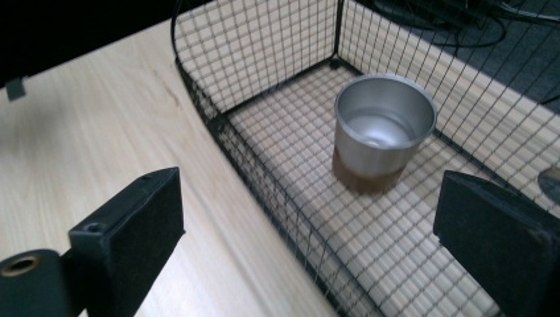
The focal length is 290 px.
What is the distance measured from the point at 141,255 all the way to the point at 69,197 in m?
0.312

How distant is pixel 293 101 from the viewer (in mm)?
365

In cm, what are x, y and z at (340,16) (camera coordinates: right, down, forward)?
(7.5, -17.4, 35.2)

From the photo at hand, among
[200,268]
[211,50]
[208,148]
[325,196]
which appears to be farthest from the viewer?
[211,50]

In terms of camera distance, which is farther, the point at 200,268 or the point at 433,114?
the point at 200,268

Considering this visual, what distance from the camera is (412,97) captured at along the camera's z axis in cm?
25.5

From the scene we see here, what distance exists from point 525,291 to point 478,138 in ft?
1.012

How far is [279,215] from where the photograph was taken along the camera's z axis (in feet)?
0.918

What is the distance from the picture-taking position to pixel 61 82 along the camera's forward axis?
0.419 meters

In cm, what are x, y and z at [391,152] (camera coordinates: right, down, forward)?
(8.6, -0.4, 22.1)

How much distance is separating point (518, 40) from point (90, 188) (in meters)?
1.845

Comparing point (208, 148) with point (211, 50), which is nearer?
point (208, 148)

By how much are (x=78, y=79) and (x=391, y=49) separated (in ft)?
1.497

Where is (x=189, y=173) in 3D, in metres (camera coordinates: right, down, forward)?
(-0.100, 0.017, 0.318)

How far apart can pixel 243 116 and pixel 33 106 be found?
0.981ft

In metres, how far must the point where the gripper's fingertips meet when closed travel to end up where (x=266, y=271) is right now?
0.173

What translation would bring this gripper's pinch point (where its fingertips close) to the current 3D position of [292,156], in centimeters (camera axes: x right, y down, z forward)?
(0.6, -0.8, 20.6)

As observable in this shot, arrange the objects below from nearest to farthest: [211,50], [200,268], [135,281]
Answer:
[135,281]
[200,268]
[211,50]

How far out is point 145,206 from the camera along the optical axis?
0.069 m

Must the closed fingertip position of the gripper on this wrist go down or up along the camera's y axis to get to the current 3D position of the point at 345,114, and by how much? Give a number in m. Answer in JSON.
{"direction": "up", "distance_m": 0.048}

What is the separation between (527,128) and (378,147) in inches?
8.88

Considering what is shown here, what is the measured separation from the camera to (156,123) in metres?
0.362

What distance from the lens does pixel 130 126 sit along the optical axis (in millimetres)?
363

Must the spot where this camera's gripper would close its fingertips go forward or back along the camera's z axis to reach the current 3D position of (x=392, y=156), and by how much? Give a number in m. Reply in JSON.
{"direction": "forward", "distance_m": 0.114}

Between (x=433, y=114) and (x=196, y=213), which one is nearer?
(x=433, y=114)

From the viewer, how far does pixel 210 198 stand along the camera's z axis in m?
0.299

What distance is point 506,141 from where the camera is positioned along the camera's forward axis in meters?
0.310
